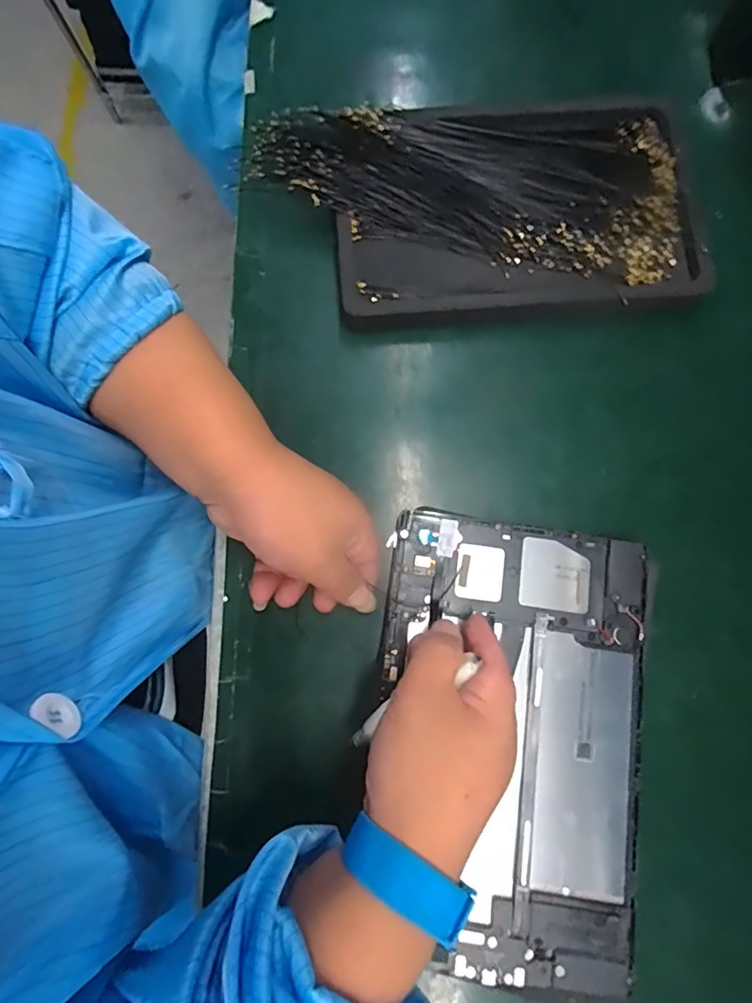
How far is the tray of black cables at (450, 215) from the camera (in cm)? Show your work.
Edge pixels: (246, 179), (683, 176)
Real size ≈ 29.9 cm
Size in the image = sqrt((683 - 246)^2 + (179 - 176)^2) = 437 px
Focal length ≈ 490 px
Depth = focal length * real size / size in the image = 490 * 29.9 / 437 = 33.5 cm
